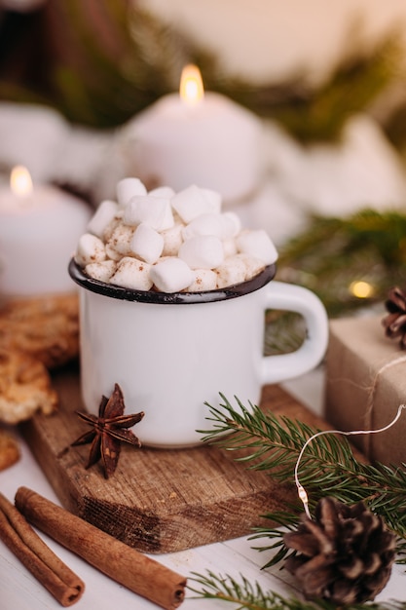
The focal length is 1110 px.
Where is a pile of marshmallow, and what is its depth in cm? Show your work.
Position in the image: (170, 242)
Endpoints: (81, 236), (276, 251)
Size in the image = √((276 − 81)² + (251 − 236)²) = 196 px
Physical size ≈ 8.4 cm
Depth = focal length × physical size ÷ size in the image = 1110 × 8.4 ÷ 196 = 47.6 cm
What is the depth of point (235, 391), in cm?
49.3
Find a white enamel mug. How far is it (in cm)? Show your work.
Position in the image: (188, 350)
Endpoints: (81, 363), (326, 332)
Size in the image = √((326 − 81)² + (363 − 332)²) = 247 px
Physical size ≈ 10.7 cm
Depth = focal length × physical size ÷ size in the image = 1110 × 10.7 ÷ 247 = 48.1 cm
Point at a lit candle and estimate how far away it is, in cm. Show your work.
Position in the image: (198, 141)
Endpoints: (134, 121), (259, 163)
Size in the image = √((259 − 134)² + (163 − 121)²) = 132 px
Physical size ≈ 7.6 cm
Depth = focal length × physical size ÷ size in the image = 1110 × 7.6 ÷ 132 = 63.9 cm
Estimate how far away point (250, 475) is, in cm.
48.0
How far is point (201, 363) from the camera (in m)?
0.477
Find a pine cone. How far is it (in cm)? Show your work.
Position in the image: (341, 552)
Endpoints: (284, 541), (391, 563)
Size in the image = √((391 − 284)² + (563 − 541)²) = 109 px
Physical size ≈ 4.1 cm
Depth = focal length × physical size ÷ size in the image = 1110 × 4.1 ÷ 109 = 41.8 cm
